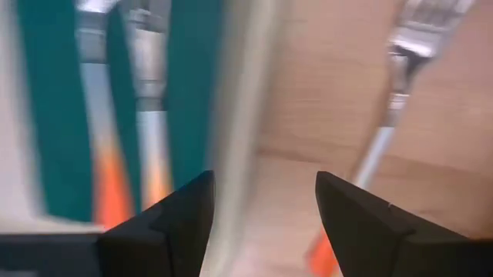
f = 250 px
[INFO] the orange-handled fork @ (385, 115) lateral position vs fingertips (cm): right by 7
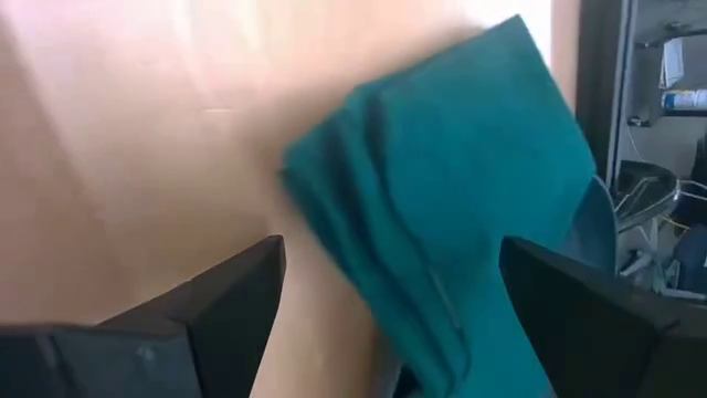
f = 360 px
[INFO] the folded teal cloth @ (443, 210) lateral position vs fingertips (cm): right by 2
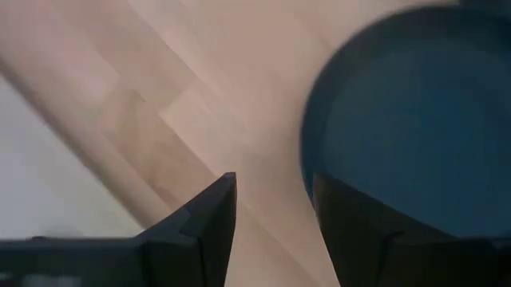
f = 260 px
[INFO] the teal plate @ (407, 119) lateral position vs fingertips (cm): right by 11
